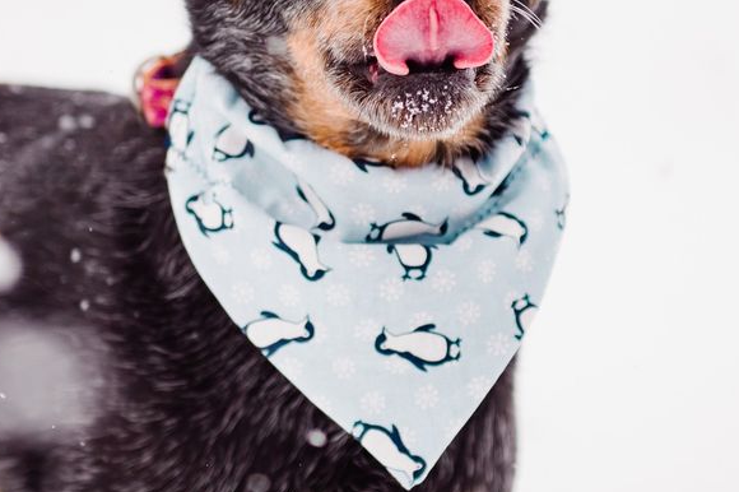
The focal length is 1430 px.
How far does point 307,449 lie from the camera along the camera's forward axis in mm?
2283

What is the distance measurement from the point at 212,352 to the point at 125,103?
635 millimetres

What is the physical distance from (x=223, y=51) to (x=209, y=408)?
59 cm

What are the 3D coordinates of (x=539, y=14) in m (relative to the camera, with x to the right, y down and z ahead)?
(0.29, -0.40, 2.45)

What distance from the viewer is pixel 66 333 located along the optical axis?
2.39 meters

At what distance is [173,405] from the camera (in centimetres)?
228

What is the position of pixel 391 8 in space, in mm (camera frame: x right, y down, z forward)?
(33, -351, 2098)

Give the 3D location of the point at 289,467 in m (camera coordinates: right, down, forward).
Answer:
(-0.12, 0.34, 2.26)

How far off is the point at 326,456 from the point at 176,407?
0.82ft

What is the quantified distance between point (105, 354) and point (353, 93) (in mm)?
586

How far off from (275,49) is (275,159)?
7.3 inches

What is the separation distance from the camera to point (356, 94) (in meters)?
2.20

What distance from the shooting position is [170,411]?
7.48 ft

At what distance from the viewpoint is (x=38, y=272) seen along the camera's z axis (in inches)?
96.4

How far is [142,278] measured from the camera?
7.88 ft

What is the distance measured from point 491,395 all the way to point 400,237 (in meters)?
0.30

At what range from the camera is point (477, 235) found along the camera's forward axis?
95.7 inches

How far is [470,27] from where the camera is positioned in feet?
6.82
